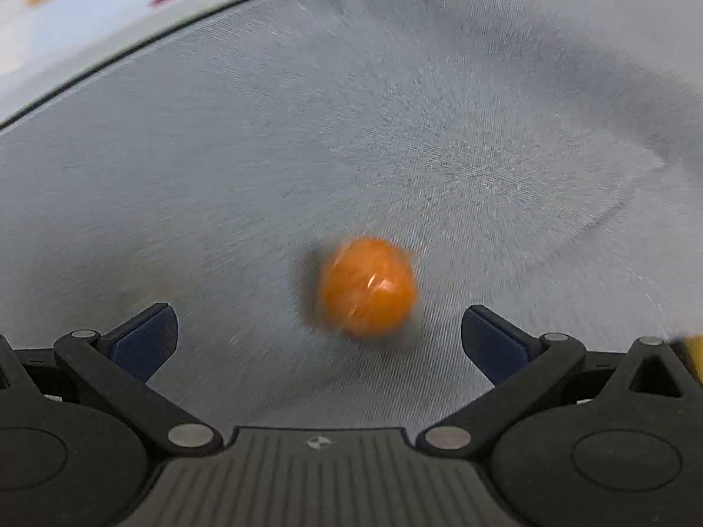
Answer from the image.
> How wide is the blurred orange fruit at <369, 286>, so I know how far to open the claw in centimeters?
3.6
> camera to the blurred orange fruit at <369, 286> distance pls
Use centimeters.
14.7
